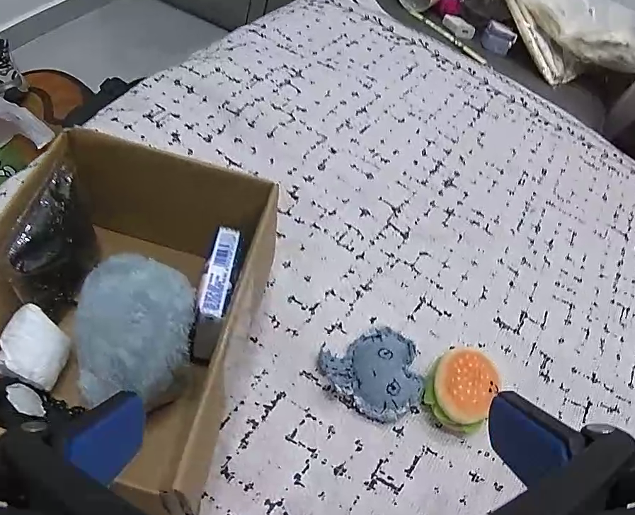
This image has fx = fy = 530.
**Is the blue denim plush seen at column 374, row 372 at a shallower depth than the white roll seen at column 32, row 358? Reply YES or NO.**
NO.

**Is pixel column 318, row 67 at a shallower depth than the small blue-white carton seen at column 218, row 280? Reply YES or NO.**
NO.

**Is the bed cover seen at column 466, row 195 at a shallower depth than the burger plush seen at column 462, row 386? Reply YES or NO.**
NO.

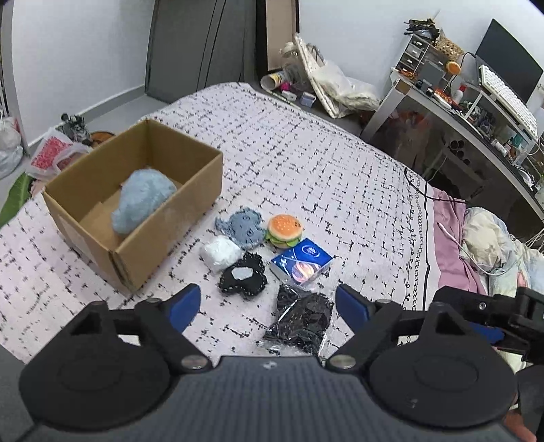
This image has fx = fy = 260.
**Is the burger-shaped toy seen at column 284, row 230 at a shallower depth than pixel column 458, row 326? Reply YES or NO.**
NO.

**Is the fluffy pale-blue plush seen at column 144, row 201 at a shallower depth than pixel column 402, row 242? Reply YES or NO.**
YES.

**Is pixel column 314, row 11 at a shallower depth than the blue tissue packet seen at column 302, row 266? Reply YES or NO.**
NO.

